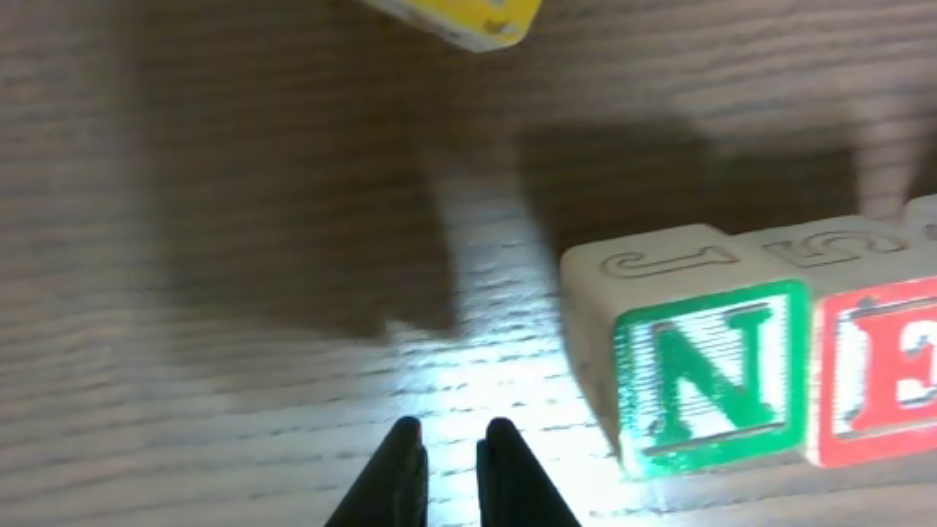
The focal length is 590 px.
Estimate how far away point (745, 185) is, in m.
0.109
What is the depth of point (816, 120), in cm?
10.7
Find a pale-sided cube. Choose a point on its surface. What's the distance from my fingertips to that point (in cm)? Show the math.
Where the fingertips would meet: pixel (441, 452), depth ≈ 9.5 cm
Pale-sided cube: pixel (912, 308), depth ≈ 8.3 cm
Forward = object depth - fingertip depth = 8.3 - 9.5 = -1.2 cm
Right of the fingertips ≈ 6.7 cm
Down from the fingertips ≈ -2.4 cm
Straight-line distance = √(forward² + right² + down²) = √((-1.2)² + 6.7² + (-2.4)²) = 7.2 cm
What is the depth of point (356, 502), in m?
0.066
